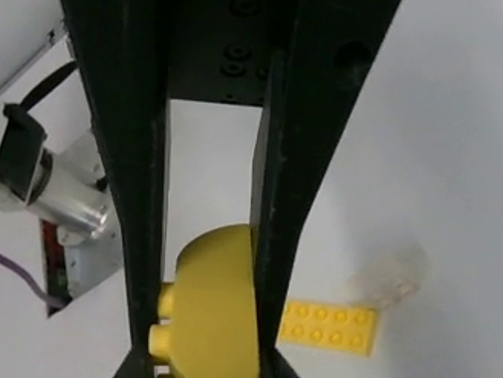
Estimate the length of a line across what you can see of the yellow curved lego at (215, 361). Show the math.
Actual size ≈ 1.9 cm
Edge pixels: (167, 365), (257, 359)
Size in pixels = √((257 − 167)² + (365 − 359)²) = 90 px
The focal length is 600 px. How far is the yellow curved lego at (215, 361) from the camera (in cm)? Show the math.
Distance from the camera = focal length × actual size / size in pixels = 600 × 1.9 / 90 = 12.7 cm
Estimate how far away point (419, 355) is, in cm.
39.5
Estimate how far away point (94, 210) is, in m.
0.621
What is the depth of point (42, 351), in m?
0.628
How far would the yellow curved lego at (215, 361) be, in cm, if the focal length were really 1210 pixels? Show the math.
Distance from the camera = focal length × actual size / size in pixels = 1210 × 1.9 / 90 = 25.5 cm
